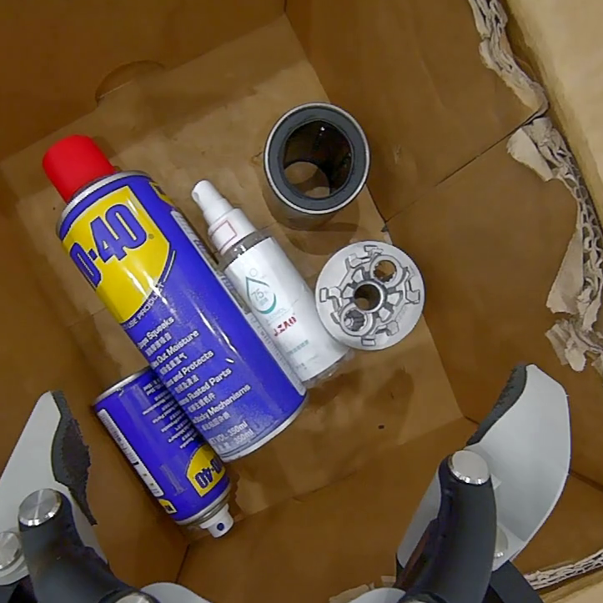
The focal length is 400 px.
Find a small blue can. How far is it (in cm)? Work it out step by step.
Location: (148, 425)
Edges: (115, 384), (227, 530)
Size in pixels = sqrt((227 - 115)**2 + (530 - 384)**2) = 184 px
Physical size ~ 11.4 cm
Depth = focal length * physical size / size in pixels = 400 * 11.4 / 184 = 24.8 cm
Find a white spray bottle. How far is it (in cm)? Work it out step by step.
Location: (256, 263)
Edges: (197, 183), (333, 371)
Size in pixels = sqrt((333 - 197)**2 + (371 - 183)**2) = 232 px
Physical size ~ 13.8 cm
Depth = focal length * physical size / size in pixels = 400 * 13.8 / 232 = 23.8 cm
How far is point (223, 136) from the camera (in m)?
0.254
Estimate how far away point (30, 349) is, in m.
0.221
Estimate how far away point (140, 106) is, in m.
0.249
